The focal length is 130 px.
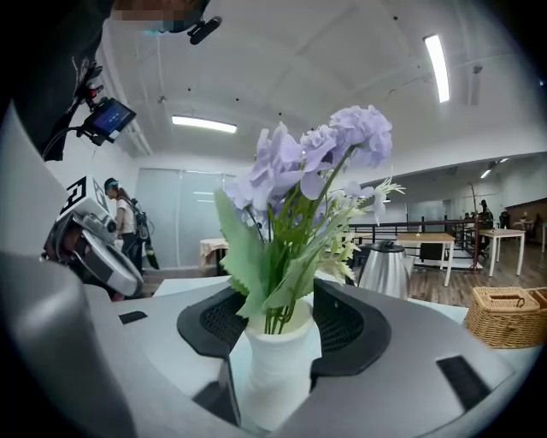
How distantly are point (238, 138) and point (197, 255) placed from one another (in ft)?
10.344

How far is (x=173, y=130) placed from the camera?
2.183 metres

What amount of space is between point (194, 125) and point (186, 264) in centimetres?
291.3

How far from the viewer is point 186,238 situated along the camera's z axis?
2.578 meters

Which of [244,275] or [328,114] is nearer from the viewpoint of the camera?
[244,275]

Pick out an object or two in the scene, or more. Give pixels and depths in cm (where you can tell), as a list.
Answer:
- purple flowers (317, 153): 7.9 cm
- white vase (276, 368)

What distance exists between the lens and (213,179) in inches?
117.18

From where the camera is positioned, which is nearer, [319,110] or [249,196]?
[249,196]

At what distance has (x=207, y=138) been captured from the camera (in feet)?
9.092

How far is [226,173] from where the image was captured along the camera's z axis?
313.7 cm

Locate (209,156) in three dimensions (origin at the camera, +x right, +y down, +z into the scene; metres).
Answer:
(-1.836, -1.611, 2.931)

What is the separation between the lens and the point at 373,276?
10.61 inches

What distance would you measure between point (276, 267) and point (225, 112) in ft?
11.605

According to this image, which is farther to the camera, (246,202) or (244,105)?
(244,105)

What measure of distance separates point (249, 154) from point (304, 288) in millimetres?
4005

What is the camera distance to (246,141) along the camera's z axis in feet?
10.610

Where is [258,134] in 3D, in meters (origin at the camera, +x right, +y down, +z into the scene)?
(-0.592, -2.270, 3.103)

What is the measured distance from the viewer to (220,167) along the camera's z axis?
3078 mm
